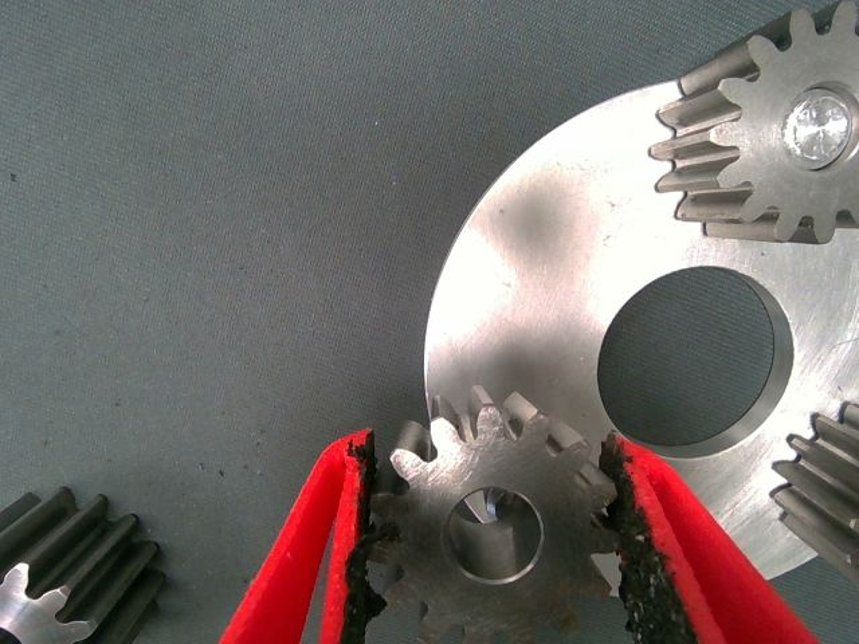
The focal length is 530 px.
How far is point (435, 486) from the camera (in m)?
0.079
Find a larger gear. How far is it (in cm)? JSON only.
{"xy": [499, 510], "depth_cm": 9.3}
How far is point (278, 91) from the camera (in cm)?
12.1
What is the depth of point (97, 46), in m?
0.117
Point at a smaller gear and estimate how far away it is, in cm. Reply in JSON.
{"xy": [819, 499], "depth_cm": 12.8}
